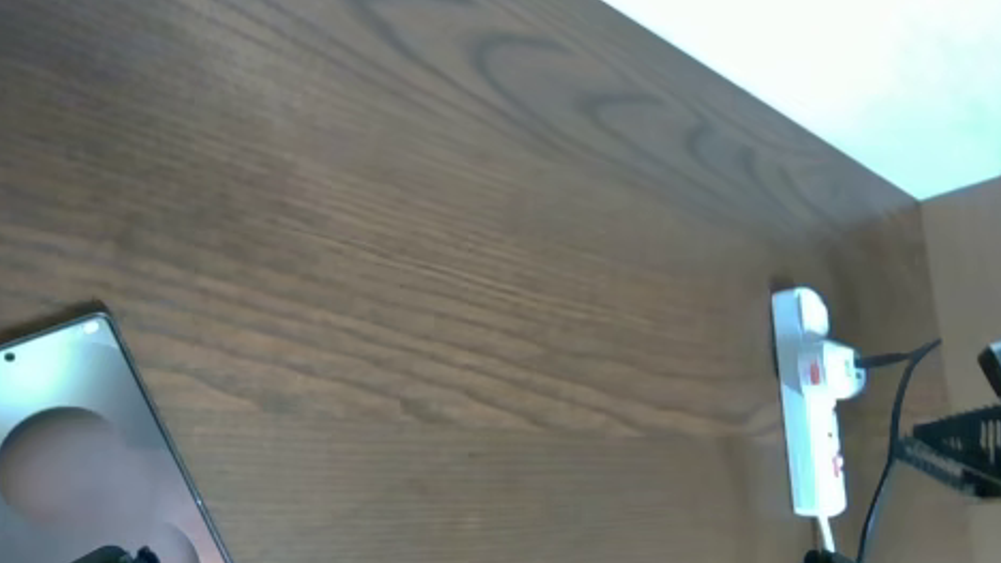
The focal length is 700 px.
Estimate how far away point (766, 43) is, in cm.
63.4
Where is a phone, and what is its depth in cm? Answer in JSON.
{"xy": [28, 418], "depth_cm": 26.1}
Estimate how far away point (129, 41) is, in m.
0.318
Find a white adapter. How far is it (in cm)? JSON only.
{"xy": [822, 377], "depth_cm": 60.0}
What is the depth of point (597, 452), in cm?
47.0
